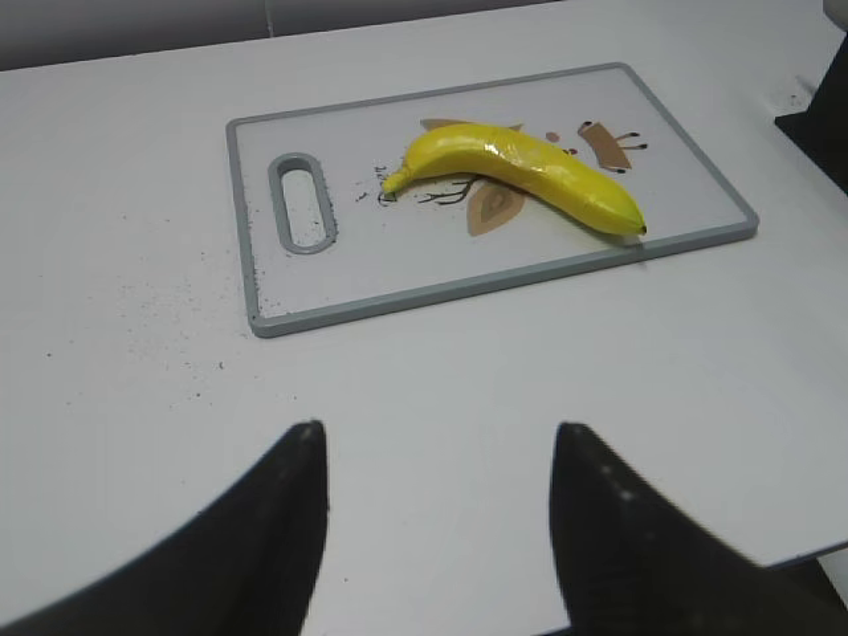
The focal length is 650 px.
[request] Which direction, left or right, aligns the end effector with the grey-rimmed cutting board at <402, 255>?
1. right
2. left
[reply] 2. left
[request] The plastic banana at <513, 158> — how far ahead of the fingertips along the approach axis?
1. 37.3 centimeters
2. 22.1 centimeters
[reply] 1. 37.3 centimeters
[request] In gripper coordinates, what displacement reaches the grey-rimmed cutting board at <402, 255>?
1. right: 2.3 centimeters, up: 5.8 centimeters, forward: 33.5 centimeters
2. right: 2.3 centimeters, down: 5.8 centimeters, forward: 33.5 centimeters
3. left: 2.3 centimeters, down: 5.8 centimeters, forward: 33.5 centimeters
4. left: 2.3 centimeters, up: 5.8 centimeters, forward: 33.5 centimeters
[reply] 3. left: 2.3 centimeters, down: 5.8 centimeters, forward: 33.5 centimeters
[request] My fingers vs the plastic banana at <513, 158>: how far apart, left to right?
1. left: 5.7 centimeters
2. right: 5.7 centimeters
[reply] 2. right: 5.7 centimeters
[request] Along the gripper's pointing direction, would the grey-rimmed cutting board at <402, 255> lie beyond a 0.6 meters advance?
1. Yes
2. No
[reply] 2. No
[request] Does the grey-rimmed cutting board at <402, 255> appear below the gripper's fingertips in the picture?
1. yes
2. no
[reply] 2. no
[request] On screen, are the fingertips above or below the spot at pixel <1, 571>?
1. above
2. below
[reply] 1. above
